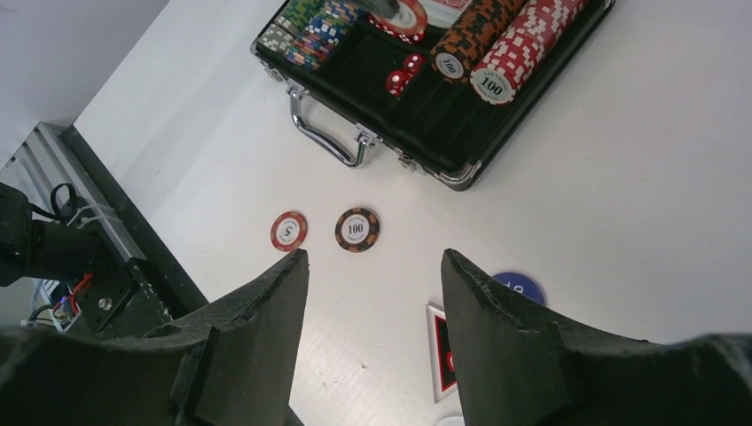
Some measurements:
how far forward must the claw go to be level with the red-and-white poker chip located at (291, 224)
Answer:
For the fingertips to be even with the red-and-white poker chip located at (291, 224), the arm must advance 14.7 centimetres.
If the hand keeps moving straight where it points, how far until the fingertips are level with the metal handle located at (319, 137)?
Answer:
To be level with the metal handle located at (319, 137), the gripper must still advance 22.0 centimetres.
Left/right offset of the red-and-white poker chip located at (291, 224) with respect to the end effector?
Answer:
Taken left-right from the claw, the red-and-white poker chip located at (291, 224) is located 8.4 centimetres to the left.
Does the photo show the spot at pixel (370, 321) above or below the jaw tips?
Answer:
In the photo, the spot at pixel (370, 321) is below the jaw tips.
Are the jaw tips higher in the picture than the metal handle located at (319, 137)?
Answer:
No.
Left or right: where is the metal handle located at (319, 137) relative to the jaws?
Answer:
With the gripper as reference, the metal handle located at (319, 137) sits to the left.
